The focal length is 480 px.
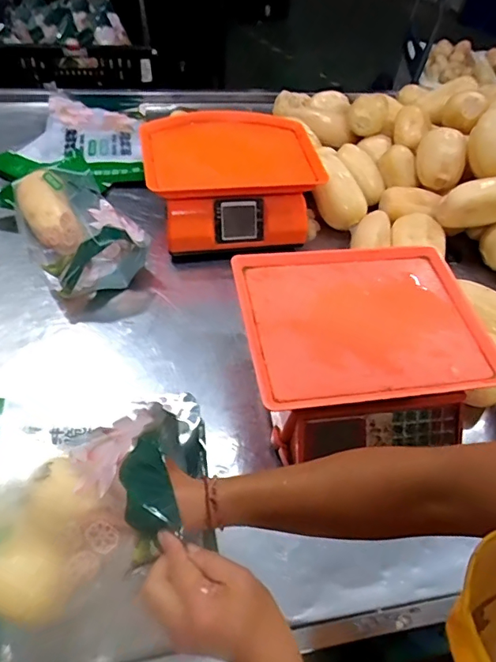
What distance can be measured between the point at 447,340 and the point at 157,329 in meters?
0.393

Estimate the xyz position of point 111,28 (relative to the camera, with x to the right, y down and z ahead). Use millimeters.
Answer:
(-336, -746, 1193)

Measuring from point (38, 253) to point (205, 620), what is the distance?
59.2cm

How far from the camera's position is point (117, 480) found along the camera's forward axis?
0.411 meters

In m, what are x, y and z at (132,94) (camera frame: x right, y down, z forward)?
(-0.243, -0.498, 1.019)

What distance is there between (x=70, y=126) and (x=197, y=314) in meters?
0.516

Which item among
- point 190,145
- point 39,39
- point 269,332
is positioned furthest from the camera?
point 39,39

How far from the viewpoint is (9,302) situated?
0.702 meters

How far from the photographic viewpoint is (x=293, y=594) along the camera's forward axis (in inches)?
19.54

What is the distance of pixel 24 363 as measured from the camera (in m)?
0.653

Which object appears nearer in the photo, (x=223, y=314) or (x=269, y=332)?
(x=269, y=332)

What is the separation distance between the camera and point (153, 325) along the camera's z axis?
705 millimetres

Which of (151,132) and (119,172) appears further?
(119,172)

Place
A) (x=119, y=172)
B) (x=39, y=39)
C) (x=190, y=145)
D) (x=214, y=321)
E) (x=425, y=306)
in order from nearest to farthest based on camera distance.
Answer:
(x=425, y=306)
(x=214, y=321)
(x=190, y=145)
(x=119, y=172)
(x=39, y=39)

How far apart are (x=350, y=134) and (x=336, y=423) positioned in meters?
0.622

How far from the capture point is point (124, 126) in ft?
3.187

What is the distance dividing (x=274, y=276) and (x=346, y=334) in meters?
0.119

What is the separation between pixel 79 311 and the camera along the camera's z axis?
0.717 m

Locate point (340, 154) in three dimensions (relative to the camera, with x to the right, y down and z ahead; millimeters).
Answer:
(164, -315, 864)

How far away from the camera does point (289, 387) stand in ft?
1.718

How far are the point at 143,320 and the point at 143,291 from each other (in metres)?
0.059

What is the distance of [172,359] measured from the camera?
0.675m

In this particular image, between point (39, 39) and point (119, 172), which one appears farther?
point (39, 39)
